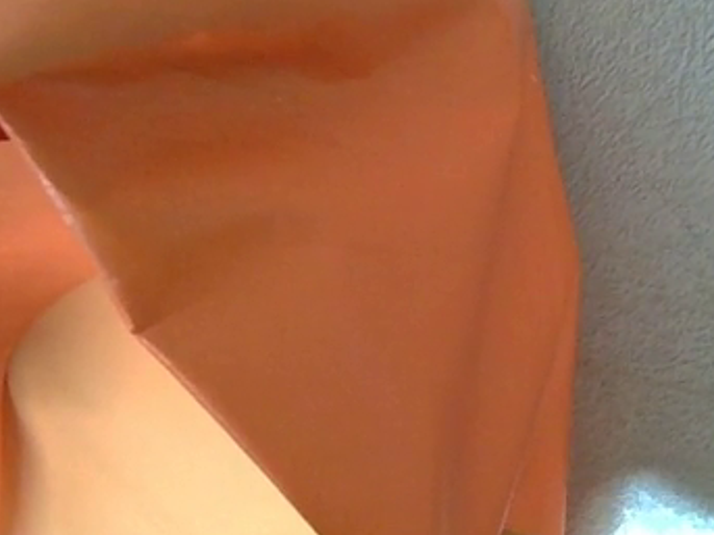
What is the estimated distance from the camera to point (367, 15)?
0.086 meters

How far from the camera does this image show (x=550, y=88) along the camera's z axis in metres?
0.097

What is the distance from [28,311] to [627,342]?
11.7 centimetres

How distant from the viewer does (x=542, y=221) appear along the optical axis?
3.66 inches

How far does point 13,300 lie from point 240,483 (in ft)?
0.181

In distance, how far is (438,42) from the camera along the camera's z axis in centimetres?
8.7

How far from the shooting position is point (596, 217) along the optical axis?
0.318 feet

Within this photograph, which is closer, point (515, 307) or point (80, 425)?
point (515, 307)

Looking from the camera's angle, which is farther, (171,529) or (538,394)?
(171,529)

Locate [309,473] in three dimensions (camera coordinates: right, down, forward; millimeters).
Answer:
(-4, 17, 68)

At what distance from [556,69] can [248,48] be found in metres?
0.037

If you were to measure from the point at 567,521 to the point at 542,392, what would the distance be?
2.6cm

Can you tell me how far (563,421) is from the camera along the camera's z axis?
0.102 meters

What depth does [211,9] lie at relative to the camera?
0.269 ft

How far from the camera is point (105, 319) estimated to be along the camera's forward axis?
0.160 m

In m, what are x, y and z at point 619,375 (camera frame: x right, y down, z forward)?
(0.033, 0.014, 0.099)
